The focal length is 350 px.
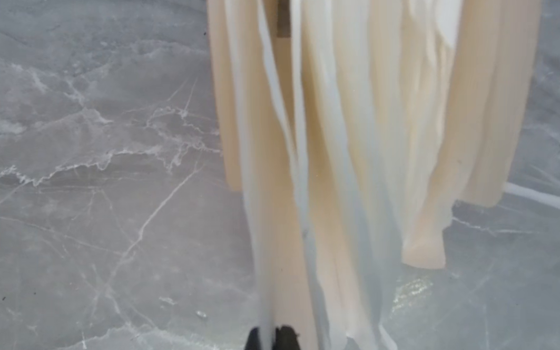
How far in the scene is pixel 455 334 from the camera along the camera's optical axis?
6.97 inches

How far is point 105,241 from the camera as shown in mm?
180

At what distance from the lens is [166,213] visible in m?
0.179

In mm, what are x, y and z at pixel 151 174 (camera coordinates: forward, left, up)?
(179, 65, 1)

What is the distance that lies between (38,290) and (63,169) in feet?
0.188

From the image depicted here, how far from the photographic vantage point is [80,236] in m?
0.180

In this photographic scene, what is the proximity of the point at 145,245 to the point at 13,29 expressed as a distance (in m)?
0.126

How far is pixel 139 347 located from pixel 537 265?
0.196 metres

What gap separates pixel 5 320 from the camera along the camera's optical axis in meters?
0.182

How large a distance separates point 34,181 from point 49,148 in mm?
17

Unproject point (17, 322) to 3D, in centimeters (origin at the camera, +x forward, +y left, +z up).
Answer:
(18.2, 13.0, -6.8)

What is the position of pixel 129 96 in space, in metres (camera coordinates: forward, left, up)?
(0.178, 0.077, 0.038)

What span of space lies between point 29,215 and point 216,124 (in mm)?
104

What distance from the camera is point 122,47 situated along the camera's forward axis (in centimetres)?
17.8

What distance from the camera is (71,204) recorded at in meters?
0.180

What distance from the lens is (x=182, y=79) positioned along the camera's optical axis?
0.178 metres

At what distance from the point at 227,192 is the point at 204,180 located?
1.3 centimetres

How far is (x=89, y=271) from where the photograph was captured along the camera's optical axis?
0.181 metres
